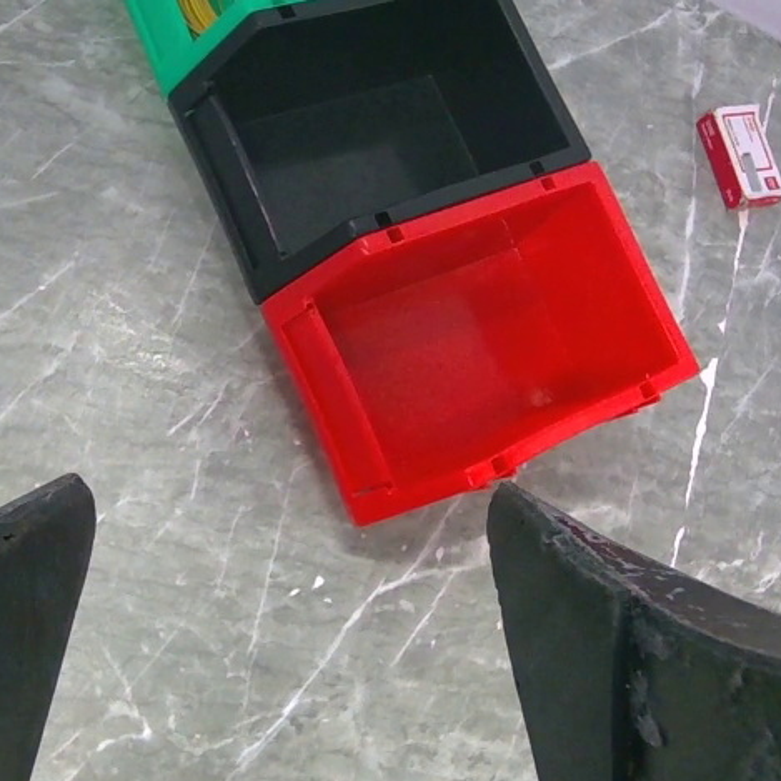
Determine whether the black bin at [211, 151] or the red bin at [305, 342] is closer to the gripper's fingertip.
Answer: red bin
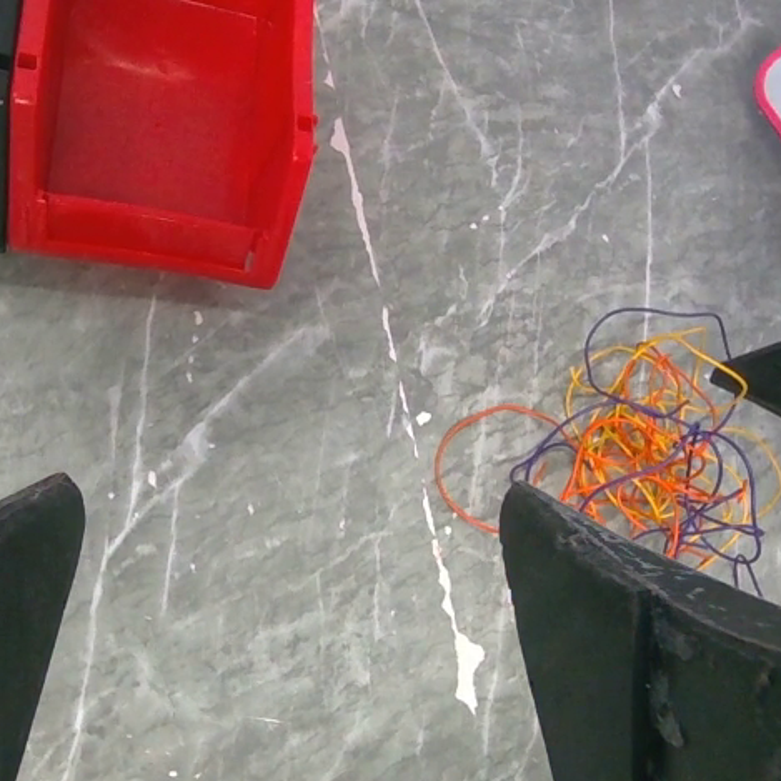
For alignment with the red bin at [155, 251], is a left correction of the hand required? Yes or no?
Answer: Yes.
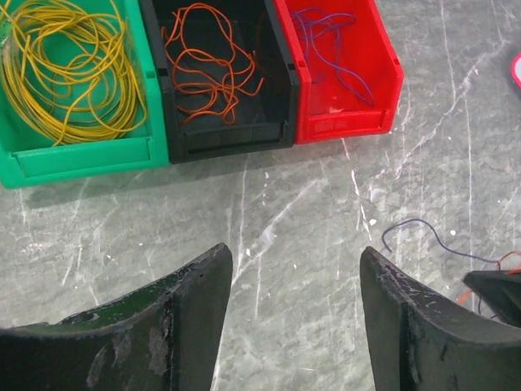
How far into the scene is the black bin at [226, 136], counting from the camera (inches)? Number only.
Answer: 13.2
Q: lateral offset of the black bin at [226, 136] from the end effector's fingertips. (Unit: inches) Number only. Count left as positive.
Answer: 2.8
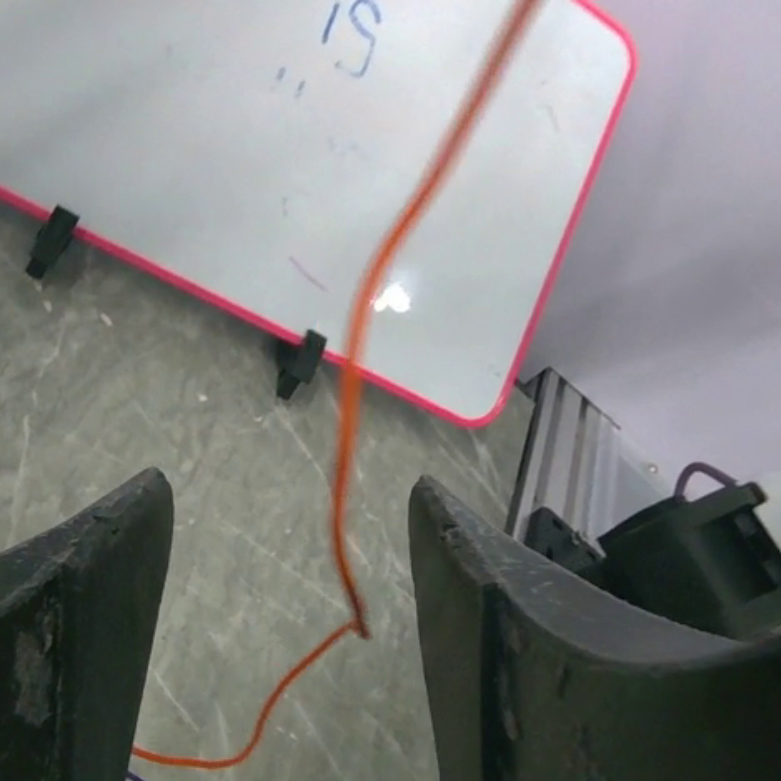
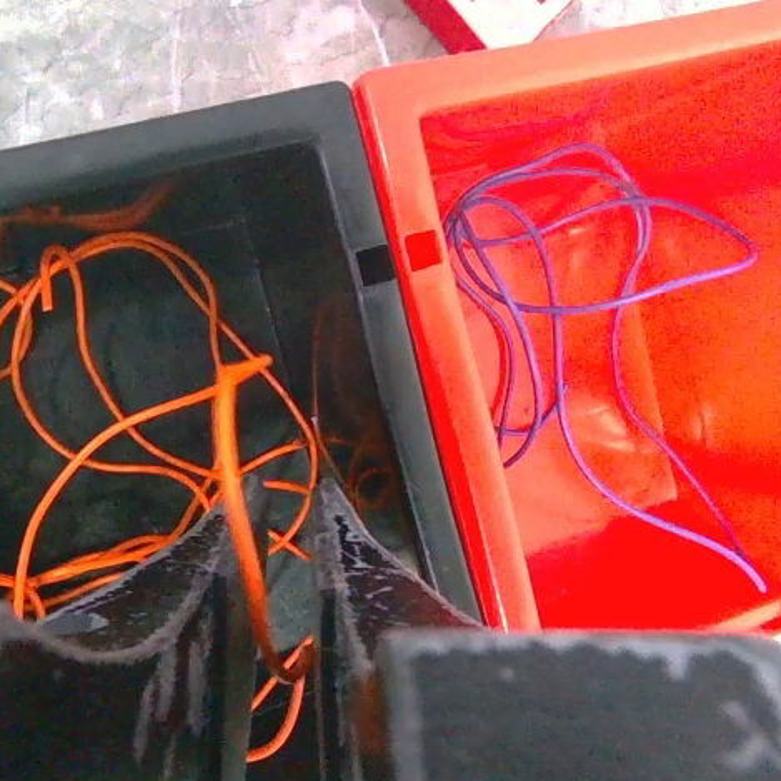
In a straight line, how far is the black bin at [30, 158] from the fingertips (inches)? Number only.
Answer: 3.1
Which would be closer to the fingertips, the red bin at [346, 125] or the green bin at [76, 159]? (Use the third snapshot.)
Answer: green bin
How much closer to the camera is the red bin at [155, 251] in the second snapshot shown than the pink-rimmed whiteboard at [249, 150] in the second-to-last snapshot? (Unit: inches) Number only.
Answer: 3.4
